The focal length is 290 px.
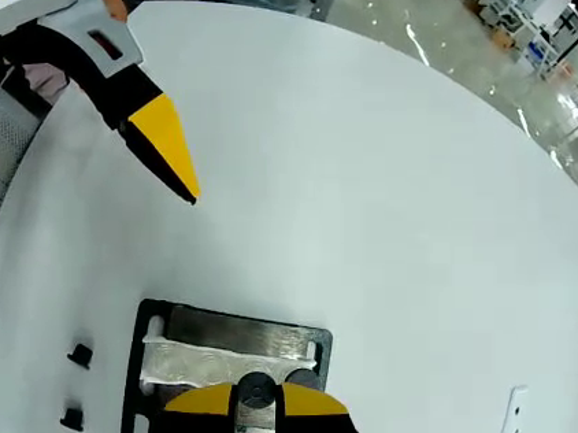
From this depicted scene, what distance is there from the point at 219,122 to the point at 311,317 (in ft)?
0.586

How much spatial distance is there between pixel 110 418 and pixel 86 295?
0.093m

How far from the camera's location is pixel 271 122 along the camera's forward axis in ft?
0.831

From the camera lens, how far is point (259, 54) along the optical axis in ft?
0.950

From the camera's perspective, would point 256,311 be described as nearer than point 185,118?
Yes

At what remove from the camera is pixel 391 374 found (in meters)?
0.197

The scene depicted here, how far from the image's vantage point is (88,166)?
198mm

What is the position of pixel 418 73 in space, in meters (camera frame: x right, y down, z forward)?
(0.193, -0.211, 0.357)

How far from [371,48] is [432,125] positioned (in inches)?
5.52

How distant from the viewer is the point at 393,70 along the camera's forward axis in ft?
1.116

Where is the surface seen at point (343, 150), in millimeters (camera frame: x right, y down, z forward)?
(51, -62, 261)

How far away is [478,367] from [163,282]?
0.305 metres

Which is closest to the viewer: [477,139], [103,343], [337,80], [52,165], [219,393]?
[219,393]

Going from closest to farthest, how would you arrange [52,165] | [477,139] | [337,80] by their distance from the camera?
[52,165] → [337,80] → [477,139]

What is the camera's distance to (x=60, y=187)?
7.31 inches

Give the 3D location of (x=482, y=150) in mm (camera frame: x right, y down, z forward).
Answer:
(274, -98, 334)

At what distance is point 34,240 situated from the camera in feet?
0.540

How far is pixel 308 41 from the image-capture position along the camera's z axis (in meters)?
0.320

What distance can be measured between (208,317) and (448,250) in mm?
230

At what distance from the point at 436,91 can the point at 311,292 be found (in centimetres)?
34.3

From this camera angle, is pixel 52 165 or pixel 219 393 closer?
pixel 219 393

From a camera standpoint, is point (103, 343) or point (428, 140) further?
point (428, 140)

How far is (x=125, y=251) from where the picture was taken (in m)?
0.183
